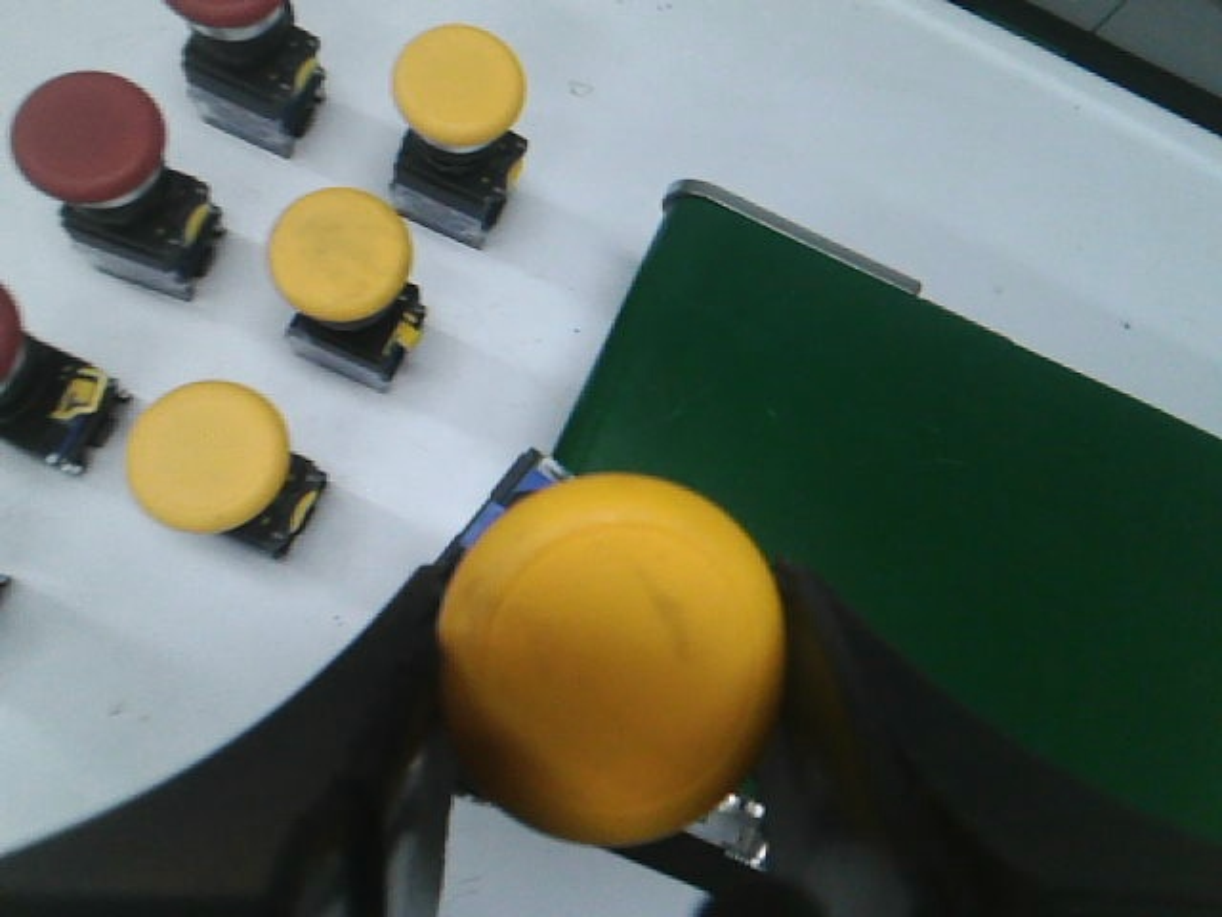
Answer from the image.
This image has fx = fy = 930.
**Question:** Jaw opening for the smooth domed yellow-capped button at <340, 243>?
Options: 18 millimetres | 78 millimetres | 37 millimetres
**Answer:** 37 millimetres

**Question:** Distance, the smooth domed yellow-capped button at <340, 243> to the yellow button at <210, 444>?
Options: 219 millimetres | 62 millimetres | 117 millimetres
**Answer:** 62 millimetres

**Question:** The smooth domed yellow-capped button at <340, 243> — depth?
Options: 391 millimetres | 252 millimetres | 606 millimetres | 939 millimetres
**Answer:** 252 millimetres

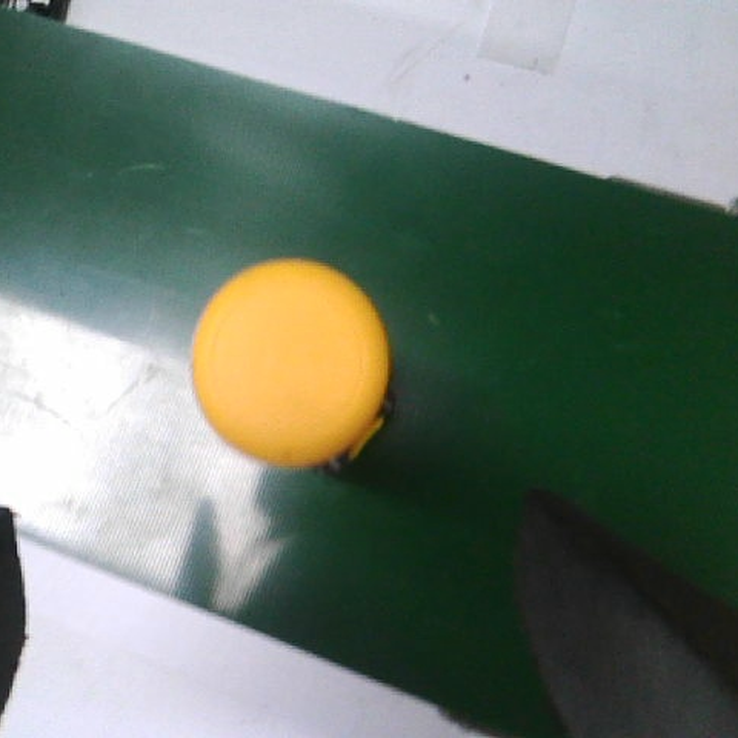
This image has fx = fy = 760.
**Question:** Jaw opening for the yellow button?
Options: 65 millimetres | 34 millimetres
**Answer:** 34 millimetres

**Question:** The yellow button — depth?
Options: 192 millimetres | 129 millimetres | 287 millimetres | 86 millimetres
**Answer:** 129 millimetres

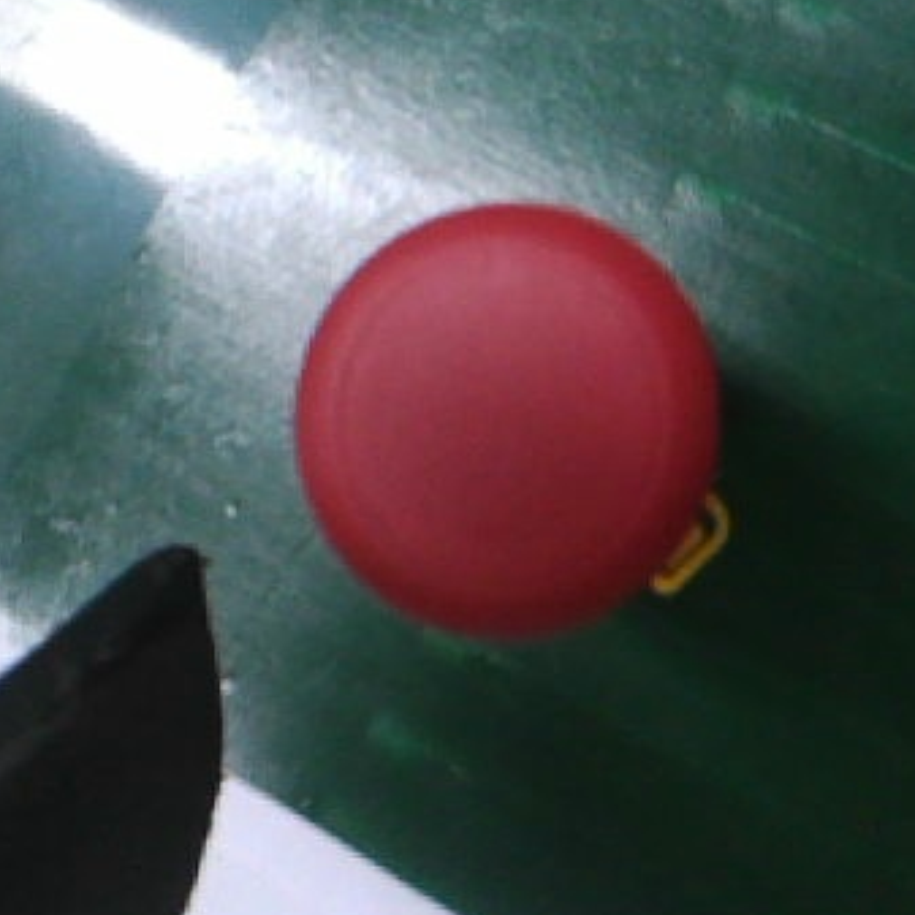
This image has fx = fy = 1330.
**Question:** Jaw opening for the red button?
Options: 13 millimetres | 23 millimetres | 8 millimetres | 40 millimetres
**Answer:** 40 millimetres

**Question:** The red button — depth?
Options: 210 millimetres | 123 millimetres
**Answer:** 123 millimetres

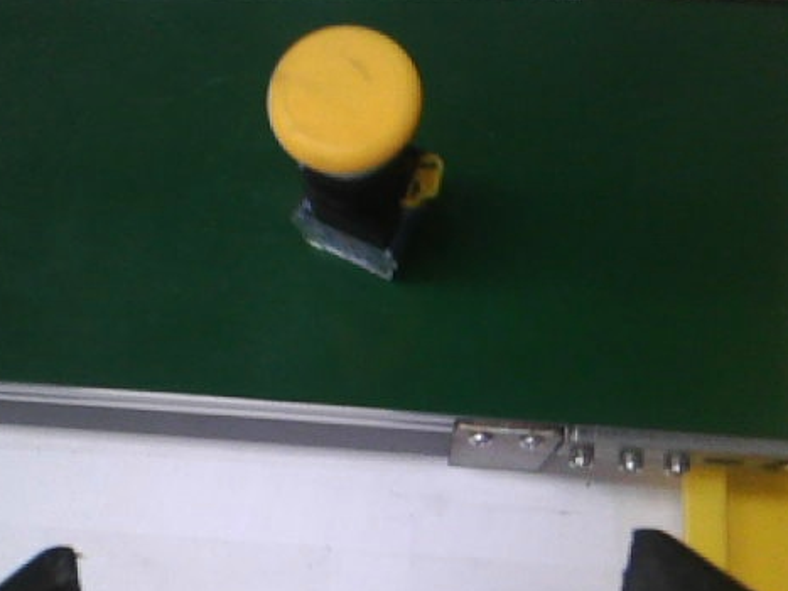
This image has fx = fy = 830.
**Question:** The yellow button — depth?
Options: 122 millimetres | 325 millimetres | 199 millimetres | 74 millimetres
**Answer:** 199 millimetres

